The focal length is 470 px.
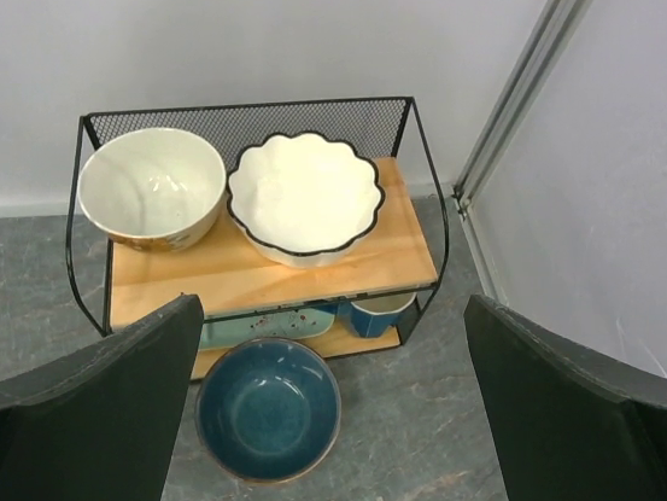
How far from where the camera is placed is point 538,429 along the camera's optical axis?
0.097 m

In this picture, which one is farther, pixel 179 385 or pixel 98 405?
pixel 179 385

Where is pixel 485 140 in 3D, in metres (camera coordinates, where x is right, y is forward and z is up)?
(0.207, 0.635, 0.149)

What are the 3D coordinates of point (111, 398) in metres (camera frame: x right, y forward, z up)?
(-0.043, 0.093, -0.029)

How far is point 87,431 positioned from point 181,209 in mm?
343

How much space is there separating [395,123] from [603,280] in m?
0.260

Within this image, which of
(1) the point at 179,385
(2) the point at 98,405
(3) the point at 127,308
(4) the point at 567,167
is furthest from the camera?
(4) the point at 567,167

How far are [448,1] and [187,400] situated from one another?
50.3 cm

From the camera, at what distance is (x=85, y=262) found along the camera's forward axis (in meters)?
0.591

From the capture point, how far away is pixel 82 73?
1.586ft

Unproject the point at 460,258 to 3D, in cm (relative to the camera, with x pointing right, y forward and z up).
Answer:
(17.6, 65.3, -1.2)

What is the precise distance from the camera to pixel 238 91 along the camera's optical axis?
0.532 metres

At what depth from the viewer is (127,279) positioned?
1.327ft

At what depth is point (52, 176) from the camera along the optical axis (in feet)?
1.966

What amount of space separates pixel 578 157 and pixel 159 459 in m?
0.491

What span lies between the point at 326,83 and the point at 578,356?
49.8cm

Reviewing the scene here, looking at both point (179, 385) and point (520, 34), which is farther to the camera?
point (520, 34)

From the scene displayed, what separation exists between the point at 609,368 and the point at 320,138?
0.394 metres

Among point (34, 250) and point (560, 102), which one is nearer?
point (560, 102)

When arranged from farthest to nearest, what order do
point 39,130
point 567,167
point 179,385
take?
point 39,130, point 567,167, point 179,385

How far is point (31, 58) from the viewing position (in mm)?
463

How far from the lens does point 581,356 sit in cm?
9.3

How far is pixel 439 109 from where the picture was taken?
59.6 cm
